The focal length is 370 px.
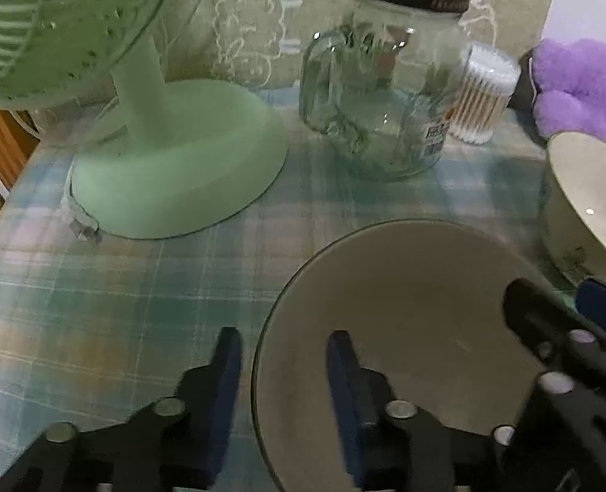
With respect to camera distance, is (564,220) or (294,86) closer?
(564,220)

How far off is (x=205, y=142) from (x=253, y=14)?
0.133 meters

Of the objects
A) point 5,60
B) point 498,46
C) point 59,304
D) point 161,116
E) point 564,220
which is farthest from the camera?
point 498,46

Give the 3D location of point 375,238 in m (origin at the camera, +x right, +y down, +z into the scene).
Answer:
(0.028, -0.003, 0.139)

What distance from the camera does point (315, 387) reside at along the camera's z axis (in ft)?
0.404

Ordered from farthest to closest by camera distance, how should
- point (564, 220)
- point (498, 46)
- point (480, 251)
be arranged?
point (498, 46) → point (564, 220) → point (480, 251)

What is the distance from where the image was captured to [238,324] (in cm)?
18.8

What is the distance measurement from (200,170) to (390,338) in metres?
0.159

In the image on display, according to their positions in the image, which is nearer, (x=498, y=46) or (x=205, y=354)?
(x=205, y=354)

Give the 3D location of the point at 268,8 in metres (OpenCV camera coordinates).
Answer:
(-0.026, -0.204, 0.263)

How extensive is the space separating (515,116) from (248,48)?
0.909 ft

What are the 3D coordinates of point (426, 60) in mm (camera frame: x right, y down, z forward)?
(71, -103, 178)

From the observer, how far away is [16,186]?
246 millimetres

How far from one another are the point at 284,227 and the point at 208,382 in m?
0.145

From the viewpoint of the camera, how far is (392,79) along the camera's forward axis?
18.6cm

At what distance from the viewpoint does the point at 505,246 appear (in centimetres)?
13.7

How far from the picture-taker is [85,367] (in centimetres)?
16.7

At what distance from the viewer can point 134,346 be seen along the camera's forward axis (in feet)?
0.582

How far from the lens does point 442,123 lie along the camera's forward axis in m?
0.214

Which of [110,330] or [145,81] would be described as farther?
[145,81]

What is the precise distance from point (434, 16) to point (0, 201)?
23.20 inches

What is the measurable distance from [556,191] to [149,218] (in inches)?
9.62

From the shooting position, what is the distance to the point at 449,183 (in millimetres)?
256
